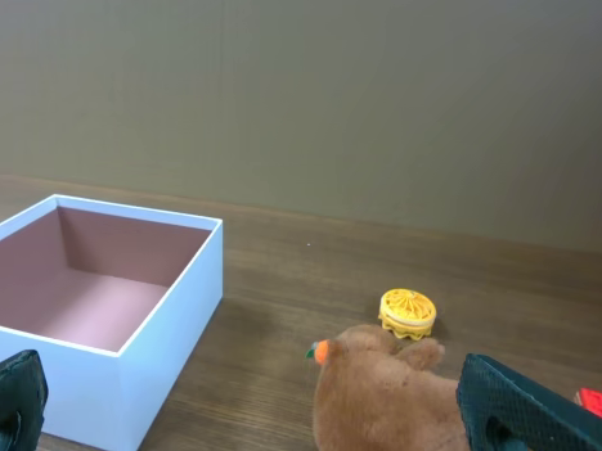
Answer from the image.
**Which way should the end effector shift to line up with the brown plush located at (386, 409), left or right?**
right

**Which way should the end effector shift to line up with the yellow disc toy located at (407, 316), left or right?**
right

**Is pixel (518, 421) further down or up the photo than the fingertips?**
down

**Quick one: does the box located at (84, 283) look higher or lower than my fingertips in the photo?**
higher

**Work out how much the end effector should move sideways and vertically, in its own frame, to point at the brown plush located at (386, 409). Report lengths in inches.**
right 2.8 in and down 4.7 in

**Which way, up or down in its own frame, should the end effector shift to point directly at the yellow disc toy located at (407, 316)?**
down

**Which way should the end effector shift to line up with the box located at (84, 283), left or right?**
left

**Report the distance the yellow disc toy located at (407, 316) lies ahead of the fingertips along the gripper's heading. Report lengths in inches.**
9.6 in

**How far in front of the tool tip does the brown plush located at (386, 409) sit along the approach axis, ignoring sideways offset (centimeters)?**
9.5 cm

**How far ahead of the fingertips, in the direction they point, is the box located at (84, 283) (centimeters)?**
30.9 cm

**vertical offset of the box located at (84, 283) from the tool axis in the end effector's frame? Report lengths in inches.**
down 7.1 in

